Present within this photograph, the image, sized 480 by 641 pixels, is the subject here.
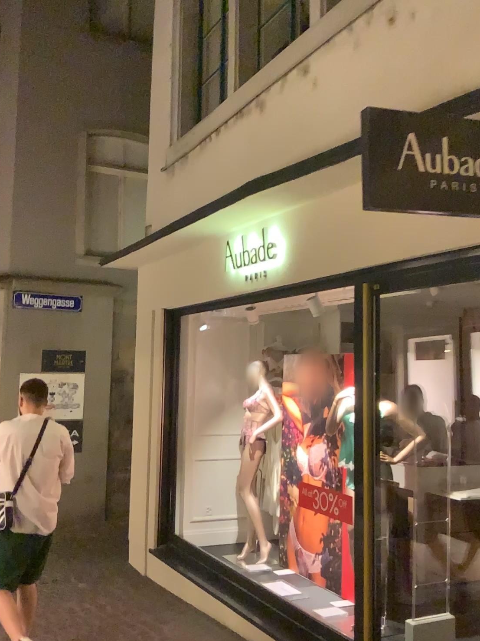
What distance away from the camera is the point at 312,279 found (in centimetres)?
421

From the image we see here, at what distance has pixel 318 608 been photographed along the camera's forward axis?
4234mm

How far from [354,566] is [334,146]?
7.63 ft

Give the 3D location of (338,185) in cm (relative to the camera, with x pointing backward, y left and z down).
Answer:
(-378, -54, -74)

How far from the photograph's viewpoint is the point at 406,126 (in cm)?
254

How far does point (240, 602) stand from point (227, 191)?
2.86m

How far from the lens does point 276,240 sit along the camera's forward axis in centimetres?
463

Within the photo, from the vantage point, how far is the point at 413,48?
342 centimetres

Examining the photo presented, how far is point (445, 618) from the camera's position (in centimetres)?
411

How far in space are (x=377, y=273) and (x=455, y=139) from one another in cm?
123

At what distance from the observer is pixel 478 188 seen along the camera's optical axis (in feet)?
8.54

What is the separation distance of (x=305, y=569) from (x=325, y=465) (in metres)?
0.69

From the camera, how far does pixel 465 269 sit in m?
3.34

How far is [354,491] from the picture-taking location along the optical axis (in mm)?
3929

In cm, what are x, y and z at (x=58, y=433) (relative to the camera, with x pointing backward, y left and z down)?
(-446, 116, 72)

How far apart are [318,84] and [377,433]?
83.9 inches

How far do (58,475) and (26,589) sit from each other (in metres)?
0.69

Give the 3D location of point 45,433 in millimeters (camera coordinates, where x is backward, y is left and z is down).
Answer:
(-4382, 1224, 706)
